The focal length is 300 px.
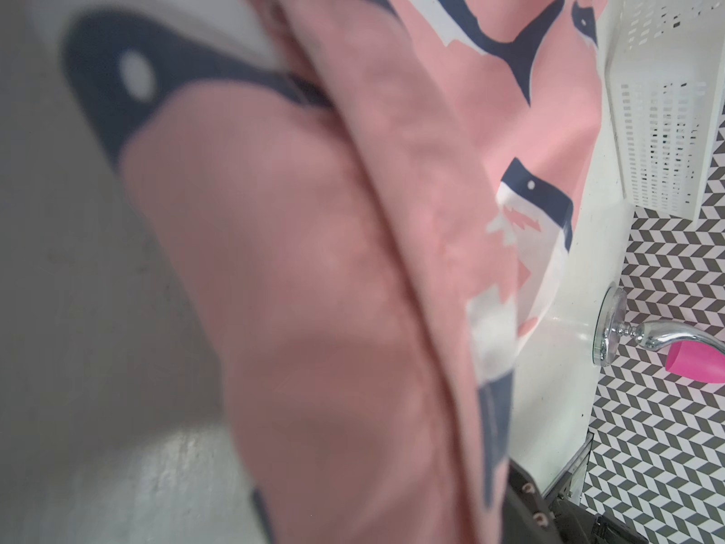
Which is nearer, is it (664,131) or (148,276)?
(148,276)

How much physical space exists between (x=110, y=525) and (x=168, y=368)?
0.146 feet

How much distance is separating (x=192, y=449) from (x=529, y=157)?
197mm

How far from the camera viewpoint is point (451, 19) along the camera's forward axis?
0.13m

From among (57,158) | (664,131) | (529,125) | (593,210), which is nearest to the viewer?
(57,158)

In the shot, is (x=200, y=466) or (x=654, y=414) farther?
(x=654, y=414)

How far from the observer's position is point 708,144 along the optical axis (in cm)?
29.9

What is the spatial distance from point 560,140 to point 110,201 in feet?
0.69

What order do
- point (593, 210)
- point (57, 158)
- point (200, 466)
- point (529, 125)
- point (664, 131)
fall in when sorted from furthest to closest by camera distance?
1. point (593, 210)
2. point (664, 131)
3. point (529, 125)
4. point (200, 466)
5. point (57, 158)

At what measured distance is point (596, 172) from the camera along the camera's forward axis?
0.38 m

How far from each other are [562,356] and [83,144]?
0.50 m

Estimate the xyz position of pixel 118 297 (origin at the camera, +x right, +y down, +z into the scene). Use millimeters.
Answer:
(-66, 7, 92)

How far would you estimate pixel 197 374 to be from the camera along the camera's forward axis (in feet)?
0.36

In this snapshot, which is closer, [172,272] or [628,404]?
[172,272]

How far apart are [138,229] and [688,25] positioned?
1.571ft

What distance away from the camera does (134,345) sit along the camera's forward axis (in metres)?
0.10

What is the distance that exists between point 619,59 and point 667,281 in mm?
494

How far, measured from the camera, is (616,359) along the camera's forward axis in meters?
0.60

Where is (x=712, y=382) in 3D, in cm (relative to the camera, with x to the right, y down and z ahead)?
(61.6, 18.1, 45.6)

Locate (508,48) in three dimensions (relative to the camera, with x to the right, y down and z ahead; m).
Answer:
(0.074, -0.105, 0.147)

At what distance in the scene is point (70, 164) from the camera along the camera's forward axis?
0.08m

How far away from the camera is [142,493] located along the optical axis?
10.3cm

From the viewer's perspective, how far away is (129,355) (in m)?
0.10
